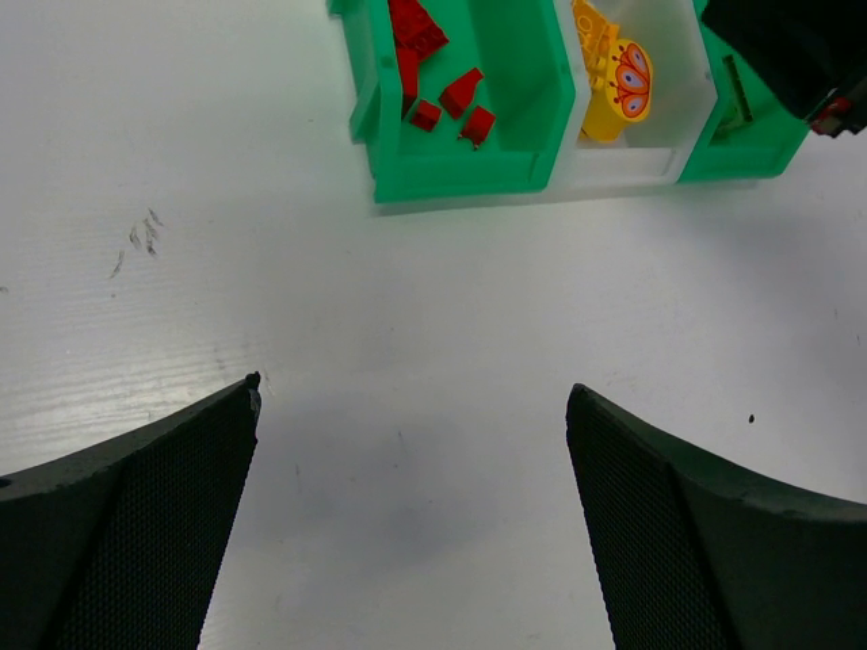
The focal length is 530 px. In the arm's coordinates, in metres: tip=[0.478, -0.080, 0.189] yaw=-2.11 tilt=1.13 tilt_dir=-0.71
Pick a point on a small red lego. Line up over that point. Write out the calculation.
Small red lego: at (477, 129)
Going straight down, the gripper lands at: (319, 417)
Gap right in the picture: about 0.092 m
Gap up in the picture: about 0.197 m
Picture right, in the arm's axes = (cos(yaw), sin(yaw)) = (cos(-2.11), sin(-2.11)) = (-0.513, -0.858)
Picture up, in the arm's axes = (-sin(yaw), cos(yaw)) = (0.858, -0.513)
Move = gap right * picture right + gap up * picture up = 0.092 * (-0.513, -0.858) + 0.197 * (0.858, -0.513) = (0.122, -0.180) m
Target = tip + move = (0.478, -0.080) + (0.122, -0.180) = (0.600, -0.260) m
Length of the move = sqrt(0.122^2 + (-0.180)^2) = 0.217 m
Lined up already (within 0.02 m)? 0.217 >= 0.02, so no
